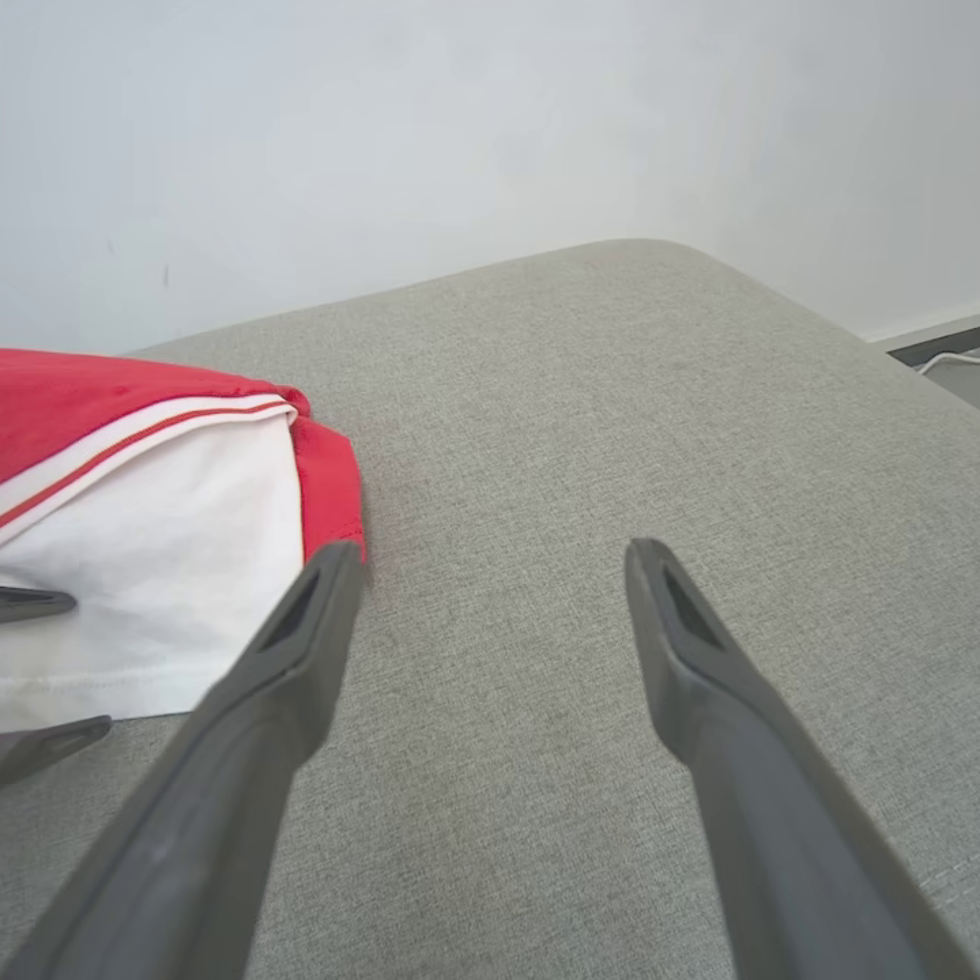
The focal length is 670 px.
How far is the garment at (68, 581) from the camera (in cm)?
23.8
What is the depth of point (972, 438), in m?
0.31
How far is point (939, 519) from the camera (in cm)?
27.4
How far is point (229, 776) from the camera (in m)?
0.07
